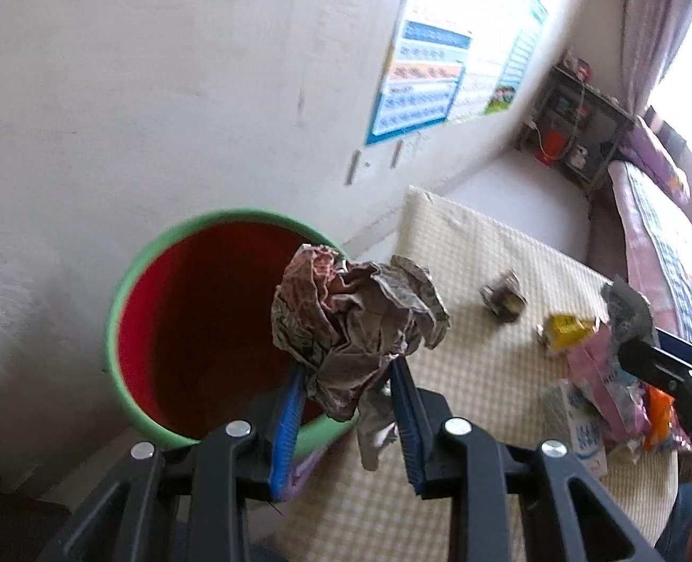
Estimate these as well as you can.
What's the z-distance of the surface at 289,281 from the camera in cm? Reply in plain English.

11.0 centimetres.

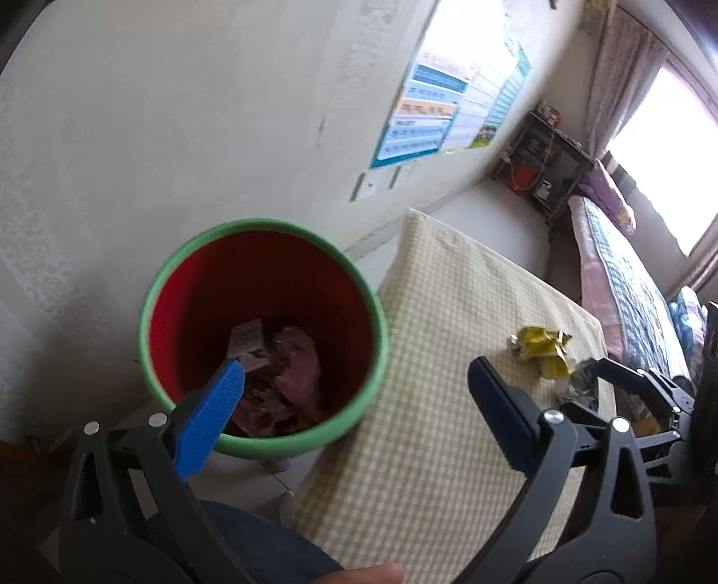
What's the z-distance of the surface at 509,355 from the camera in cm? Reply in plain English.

33.2 centimetres.

